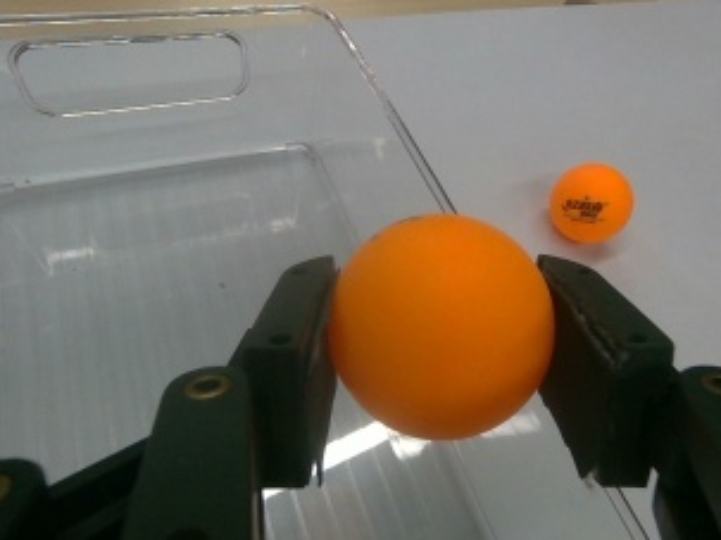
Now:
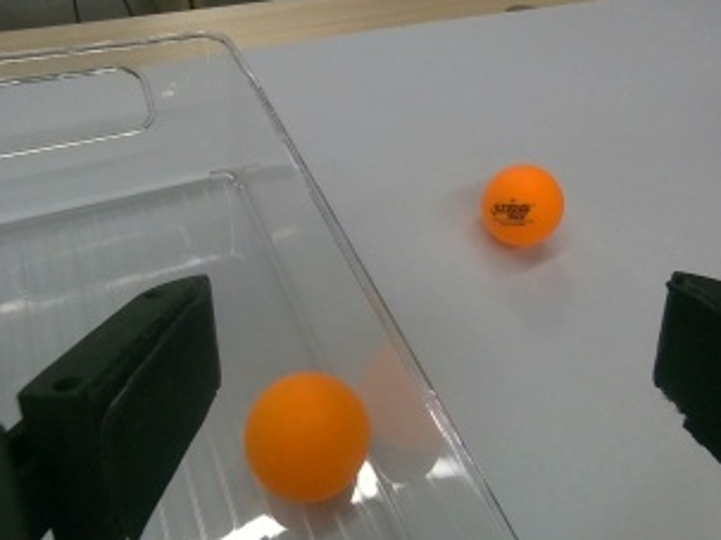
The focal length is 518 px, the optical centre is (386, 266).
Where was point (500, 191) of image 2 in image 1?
[573, 188]
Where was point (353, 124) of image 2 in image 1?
[422, 107]
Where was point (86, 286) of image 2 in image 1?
[171, 246]
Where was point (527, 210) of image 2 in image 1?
[600, 208]
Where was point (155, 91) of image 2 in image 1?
[253, 59]
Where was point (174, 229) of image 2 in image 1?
[253, 197]
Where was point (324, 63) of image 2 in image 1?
[393, 42]
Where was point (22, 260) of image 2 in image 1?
[108, 215]
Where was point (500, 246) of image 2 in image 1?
[563, 241]
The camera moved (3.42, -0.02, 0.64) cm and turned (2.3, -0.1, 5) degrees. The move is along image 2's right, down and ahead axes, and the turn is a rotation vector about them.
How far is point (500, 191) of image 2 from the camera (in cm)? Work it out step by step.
Same point in image 1: (573, 188)
Lens distortion: small
Corrected for the turn = (573, 188) rotated by (-2.3, 0.1, -5) degrees = (566, 193)
Disparity in x = 566 - 500 = 66 px
Pixels from centre = 566 - 386 = 180 px
Depth = (focal length · move right - pixels from centre · move ahead) / disparity = (518 · 3.42 - 180 · 0.64) / 66 = (1771.56 - 115.2) / 66 = 1656.36 / 66 = 25.1 cm
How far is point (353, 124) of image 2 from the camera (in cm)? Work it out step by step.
Same point in image 1: (422, 107)
Lens distortion: small
Corrected for the turn = (422, 107) rotated by (-2.3, 0.1, -5) degrees = (410, 127)
Disparity in x = 410 - 353 = 57 px
Pixels from centre = 410 - 386 = 24 px
Depth = (focal length · move right - pixels from centre · move ahead) / disparity = (518 · 3.42 - 24 · 0.64) / 57 = (1771.56 - 15.36) / 57 = 1756.2 / 57 = 30.8 cm
